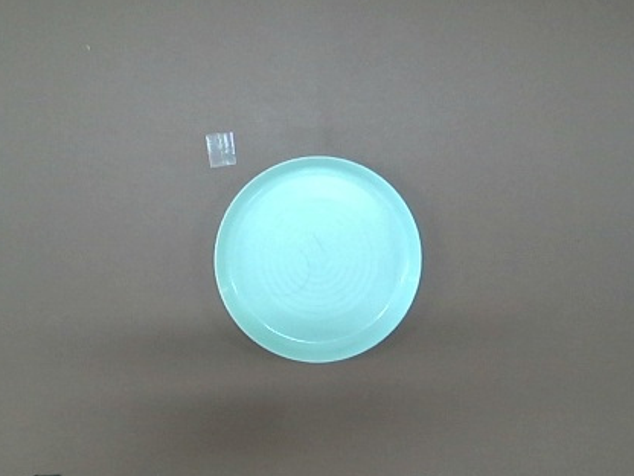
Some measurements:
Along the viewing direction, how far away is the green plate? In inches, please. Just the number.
21.4
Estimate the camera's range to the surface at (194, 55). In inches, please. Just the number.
20.9
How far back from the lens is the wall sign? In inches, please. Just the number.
Not in frame
